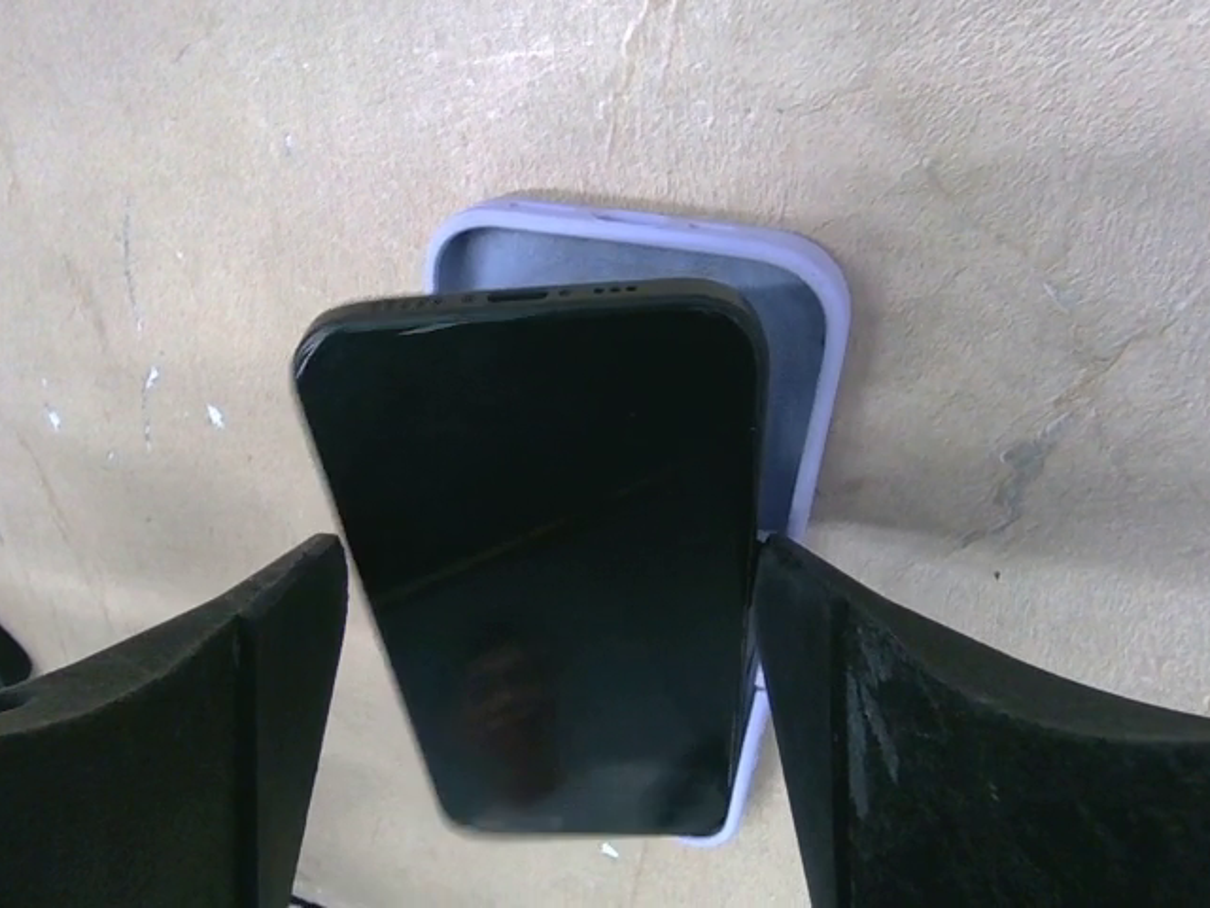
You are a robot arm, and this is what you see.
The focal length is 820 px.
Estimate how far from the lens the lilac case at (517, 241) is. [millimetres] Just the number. 151
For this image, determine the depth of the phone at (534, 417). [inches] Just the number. 5.1
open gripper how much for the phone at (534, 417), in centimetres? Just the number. 7.1
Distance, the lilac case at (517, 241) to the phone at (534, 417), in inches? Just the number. 1.6
